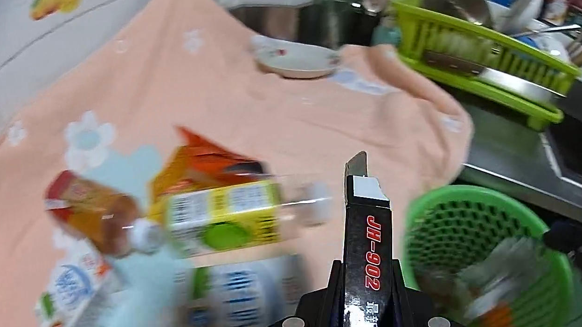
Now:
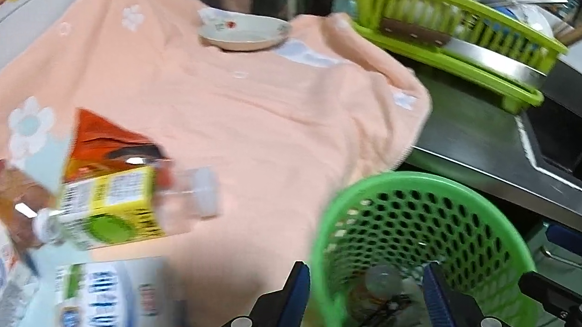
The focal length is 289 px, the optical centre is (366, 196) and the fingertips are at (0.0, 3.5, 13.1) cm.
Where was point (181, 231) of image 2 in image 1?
[293, 237]
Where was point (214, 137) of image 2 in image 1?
[301, 157]
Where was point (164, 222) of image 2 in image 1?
[281, 229]
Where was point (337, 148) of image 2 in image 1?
[411, 167]
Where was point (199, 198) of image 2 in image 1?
[320, 206]
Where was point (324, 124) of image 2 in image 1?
[397, 146]
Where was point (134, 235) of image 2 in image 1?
[248, 241]
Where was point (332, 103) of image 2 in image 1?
[400, 128]
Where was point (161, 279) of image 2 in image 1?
[302, 274]
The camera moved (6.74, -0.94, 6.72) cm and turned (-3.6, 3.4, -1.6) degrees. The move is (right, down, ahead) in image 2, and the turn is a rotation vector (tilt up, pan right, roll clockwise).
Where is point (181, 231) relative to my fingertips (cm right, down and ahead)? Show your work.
Match in image 1: (293, 237)
Lens distortion: too large to triangulate
Estimated depth ≈ 20.7 cm
Right of the camera ≈ -15.8 cm
Down from the camera ≈ 3.0 cm
Offset = (right, down, depth) - fingertips = (-15.8, 3.0, 20.7) - (0.0, 3.5, 13.1) = (-15.8, -0.5, 7.6) cm
Between the fingers? no
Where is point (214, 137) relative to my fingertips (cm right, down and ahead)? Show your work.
Match in image 1: (301, 157)
Lens distortion: too large to triangulate
Estimated depth ≈ 28.2 cm
Right of the camera ≈ -16.8 cm
Down from the camera ≈ -6.5 cm
Offset = (right, down, depth) - fingertips = (-16.8, -6.5, 28.2) - (0.0, 3.5, 13.1) = (-16.8, -10.0, 15.1) cm
Between the fingers? no
